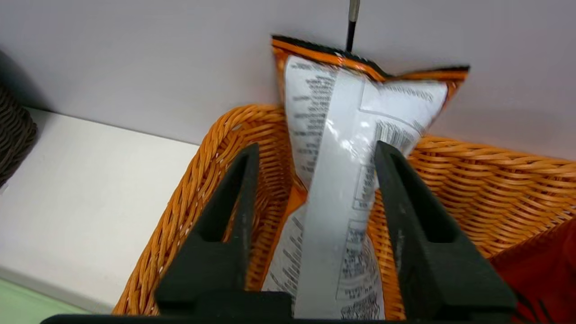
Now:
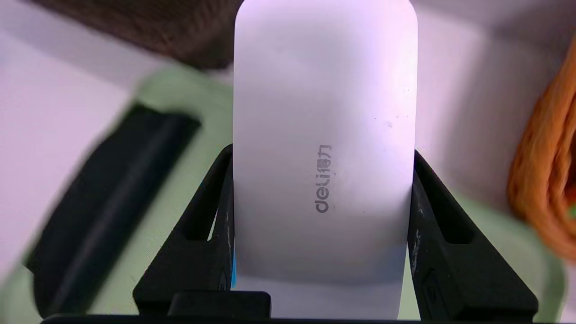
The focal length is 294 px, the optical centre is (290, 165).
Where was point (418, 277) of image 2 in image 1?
on the gripper
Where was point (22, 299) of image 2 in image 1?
out of view
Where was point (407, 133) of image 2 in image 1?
moved
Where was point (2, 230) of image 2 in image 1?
out of view
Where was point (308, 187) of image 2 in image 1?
out of view
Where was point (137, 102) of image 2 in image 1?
out of view
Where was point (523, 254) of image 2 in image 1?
out of view
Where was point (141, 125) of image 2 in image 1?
out of view
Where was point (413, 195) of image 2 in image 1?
on the gripper
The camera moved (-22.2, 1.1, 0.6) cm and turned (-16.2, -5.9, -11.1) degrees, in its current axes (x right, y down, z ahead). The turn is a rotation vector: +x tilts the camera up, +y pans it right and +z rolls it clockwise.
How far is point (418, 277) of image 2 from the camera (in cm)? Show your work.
Match in image 1: it moves with the camera, so can't triangulate
Depth ≈ 9.5 cm
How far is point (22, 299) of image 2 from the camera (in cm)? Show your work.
Match in image 1: out of view, so can't triangulate
Depth ≈ 23.6 cm
